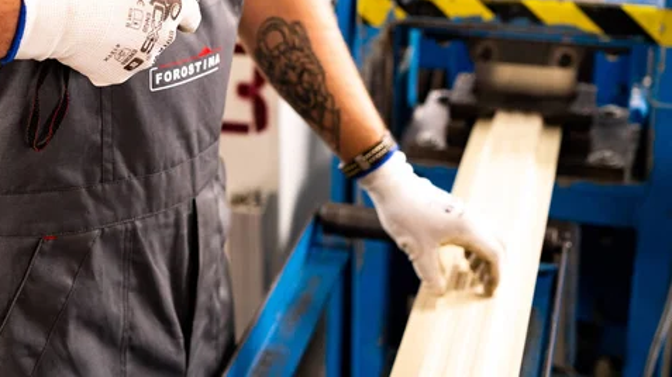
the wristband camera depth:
5.5 feet.
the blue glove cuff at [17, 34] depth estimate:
4.1 feet.
